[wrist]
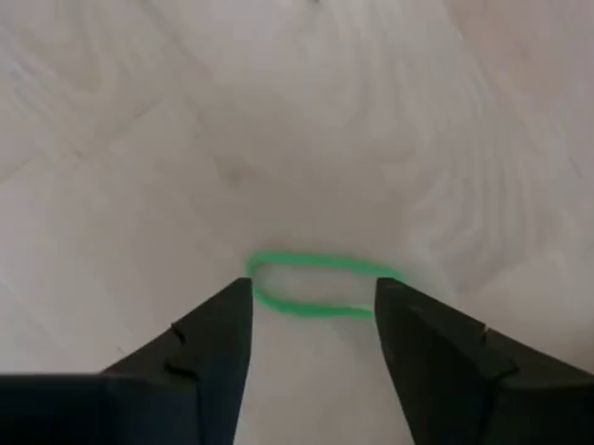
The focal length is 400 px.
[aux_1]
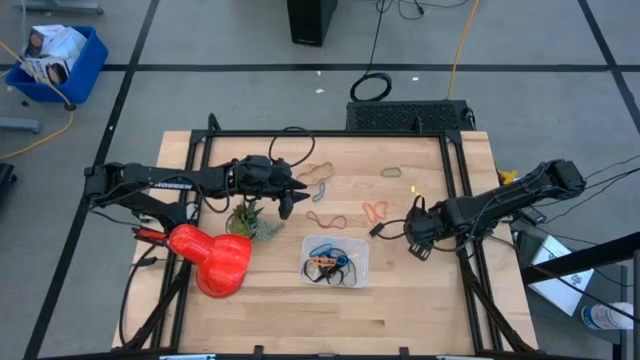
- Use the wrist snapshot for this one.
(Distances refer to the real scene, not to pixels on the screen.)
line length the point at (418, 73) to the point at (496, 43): 2.9 centimeters
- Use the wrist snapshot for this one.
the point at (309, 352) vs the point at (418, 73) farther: The point at (309, 352)
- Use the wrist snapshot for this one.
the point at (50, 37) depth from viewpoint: 12.7 centimeters
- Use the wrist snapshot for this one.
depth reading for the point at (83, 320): 15.2 centimeters
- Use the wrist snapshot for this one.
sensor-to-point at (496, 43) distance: 14.2 centimeters
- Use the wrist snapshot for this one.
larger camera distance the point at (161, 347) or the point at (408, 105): The point at (408, 105)
